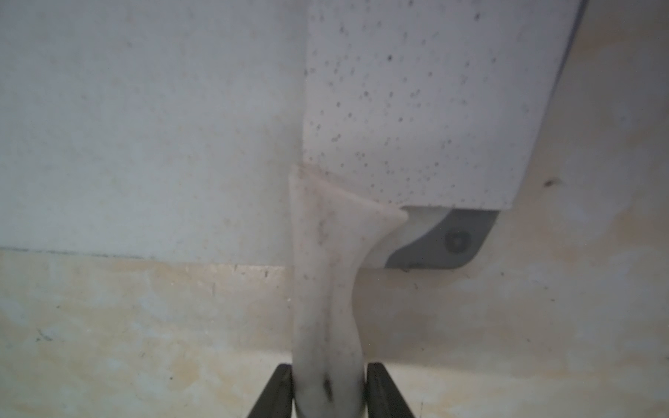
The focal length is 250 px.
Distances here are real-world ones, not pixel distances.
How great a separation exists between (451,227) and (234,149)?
0.071 metres

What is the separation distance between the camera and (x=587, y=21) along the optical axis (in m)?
0.065

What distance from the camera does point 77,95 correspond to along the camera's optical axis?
0.073 metres

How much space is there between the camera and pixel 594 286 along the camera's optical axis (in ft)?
0.288

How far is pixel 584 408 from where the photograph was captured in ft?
0.343

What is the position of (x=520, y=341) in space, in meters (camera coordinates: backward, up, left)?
(-0.096, -0.048, -0.072)

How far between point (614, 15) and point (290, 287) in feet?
0.379

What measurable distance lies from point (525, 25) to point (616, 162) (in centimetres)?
4.7

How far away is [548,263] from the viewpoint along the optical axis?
86 millimetres

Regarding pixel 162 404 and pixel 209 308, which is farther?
pixel 162 404

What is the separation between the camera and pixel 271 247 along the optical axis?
8.6 centimetres

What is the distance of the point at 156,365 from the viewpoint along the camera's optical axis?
0.111 m

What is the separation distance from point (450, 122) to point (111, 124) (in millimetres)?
99

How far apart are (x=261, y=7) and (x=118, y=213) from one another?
0.251ft

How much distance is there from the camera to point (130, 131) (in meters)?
0.075

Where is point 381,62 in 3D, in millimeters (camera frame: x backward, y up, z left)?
(-67, 35, -12)

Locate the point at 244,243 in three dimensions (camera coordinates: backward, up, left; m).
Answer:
(-0.086, -0.011, 0.031)

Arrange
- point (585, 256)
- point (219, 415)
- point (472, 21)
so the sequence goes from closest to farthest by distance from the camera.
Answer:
point (472, 21), point (585, 256), point (219, 415)

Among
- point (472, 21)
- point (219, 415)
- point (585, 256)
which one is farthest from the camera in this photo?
point (219, 415)

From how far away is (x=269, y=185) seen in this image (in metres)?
0.079

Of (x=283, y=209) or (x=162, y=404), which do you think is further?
(x=162, y=404)
